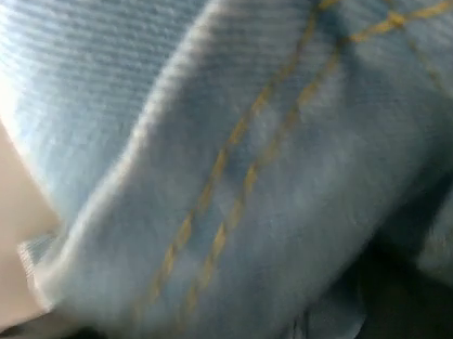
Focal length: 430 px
Euclidean distance to the light denim shirt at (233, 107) from fingertips	0.081 m
